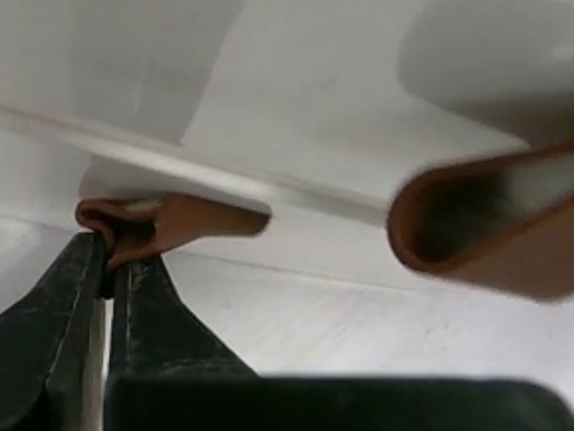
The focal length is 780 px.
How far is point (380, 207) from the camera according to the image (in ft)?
0.375

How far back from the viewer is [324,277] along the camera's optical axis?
0.214 m

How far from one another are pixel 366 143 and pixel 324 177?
0.014 m

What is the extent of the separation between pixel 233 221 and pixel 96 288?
2.4cm

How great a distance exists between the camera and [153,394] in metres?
0.037

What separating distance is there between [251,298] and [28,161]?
9.8cm

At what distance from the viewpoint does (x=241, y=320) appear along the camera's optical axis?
0.645 feet

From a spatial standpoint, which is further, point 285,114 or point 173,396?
point 285,114

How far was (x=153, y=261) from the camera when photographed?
0.418 ft

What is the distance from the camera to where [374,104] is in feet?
0.265

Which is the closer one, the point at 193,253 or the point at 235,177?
the point at 235,177

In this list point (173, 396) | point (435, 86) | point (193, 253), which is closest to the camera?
point (173, 396)

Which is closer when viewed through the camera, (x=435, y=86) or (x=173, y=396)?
(x=173, y=396)

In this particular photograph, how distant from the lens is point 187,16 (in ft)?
0.222

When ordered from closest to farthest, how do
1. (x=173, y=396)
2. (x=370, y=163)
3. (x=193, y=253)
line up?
(x=173, y=396) < (x=370, y=163) < (x=193, y=253)

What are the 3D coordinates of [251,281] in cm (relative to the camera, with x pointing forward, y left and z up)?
(19.9, 0.9, -1.6)

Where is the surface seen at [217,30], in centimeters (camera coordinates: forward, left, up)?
(7.0, 0.6, 1.7)

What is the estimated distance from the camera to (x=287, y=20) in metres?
0.067

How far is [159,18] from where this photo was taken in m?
0.068

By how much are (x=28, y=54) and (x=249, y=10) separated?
26 millimetres

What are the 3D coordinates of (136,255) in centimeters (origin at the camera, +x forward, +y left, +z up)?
(12.9, 2.5, -0.7)

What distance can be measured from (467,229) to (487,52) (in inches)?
0.73
